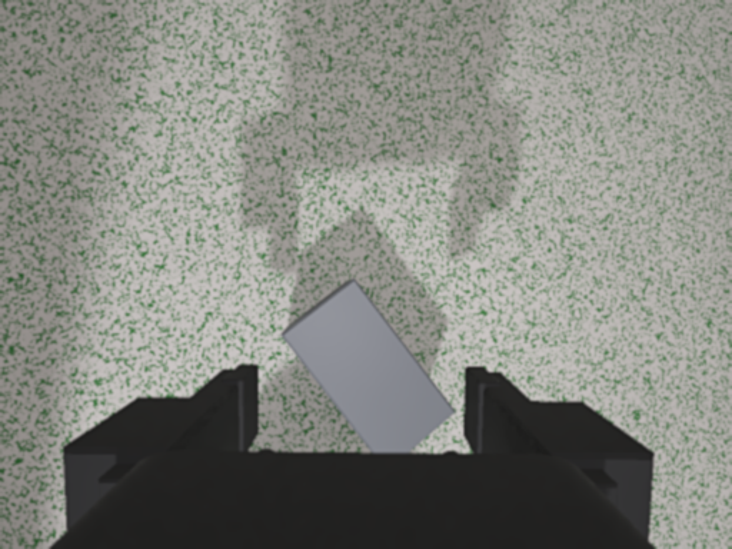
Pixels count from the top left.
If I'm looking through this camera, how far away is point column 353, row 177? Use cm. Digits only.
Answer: 21.8
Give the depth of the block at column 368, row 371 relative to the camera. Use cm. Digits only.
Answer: 16.7
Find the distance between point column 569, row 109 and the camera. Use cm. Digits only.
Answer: 23.8
